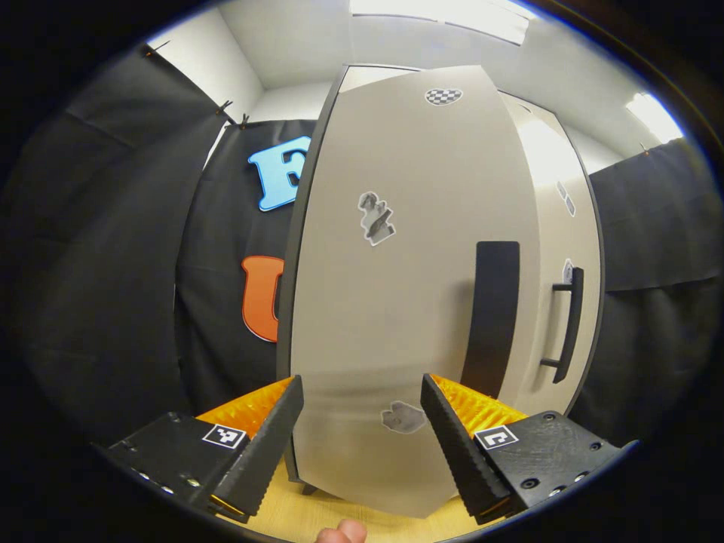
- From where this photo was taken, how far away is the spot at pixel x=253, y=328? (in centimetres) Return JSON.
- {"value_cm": 67.5}
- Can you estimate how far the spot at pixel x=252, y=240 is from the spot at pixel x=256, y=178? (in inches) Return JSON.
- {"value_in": 11.3}
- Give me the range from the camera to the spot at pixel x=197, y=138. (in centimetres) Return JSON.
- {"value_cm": 60.0}
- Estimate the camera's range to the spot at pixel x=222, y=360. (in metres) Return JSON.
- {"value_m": 0.629}
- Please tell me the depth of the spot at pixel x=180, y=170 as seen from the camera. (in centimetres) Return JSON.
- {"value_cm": 57.5}
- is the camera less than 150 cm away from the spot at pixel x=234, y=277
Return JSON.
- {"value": true}
